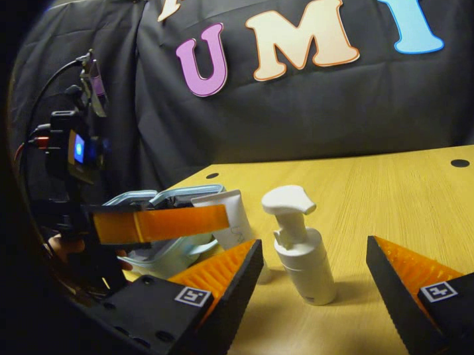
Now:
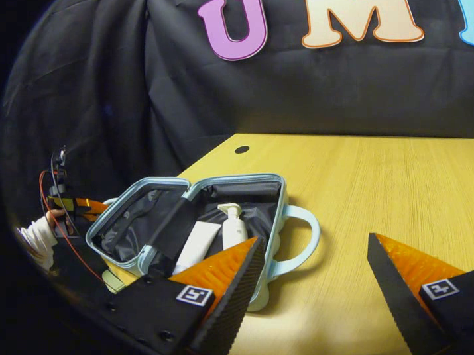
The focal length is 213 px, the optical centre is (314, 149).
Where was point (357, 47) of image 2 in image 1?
[300, 75]
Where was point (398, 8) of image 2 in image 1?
[333, 32]
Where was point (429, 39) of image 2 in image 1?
[366, 56]
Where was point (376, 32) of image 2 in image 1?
[315, 59]
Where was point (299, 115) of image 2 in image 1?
[259, 142]
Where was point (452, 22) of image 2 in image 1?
[387, 35]
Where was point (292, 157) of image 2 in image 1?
[250, 179]
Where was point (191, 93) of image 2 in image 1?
[173, 126]
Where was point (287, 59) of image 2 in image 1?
[245, 93]
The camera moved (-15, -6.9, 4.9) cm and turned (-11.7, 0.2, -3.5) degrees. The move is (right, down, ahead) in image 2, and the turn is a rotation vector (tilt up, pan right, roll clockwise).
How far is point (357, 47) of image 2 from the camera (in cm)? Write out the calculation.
In image 1: (300, 75)
Lens distortion: too large to triangulate
Depth by eye ≈ 54.0 cm
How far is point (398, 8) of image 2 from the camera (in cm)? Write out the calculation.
In image 1: (333, 32)
Lens distortion: too large to triangulate
Depth by eye ≈ 44.4 cm
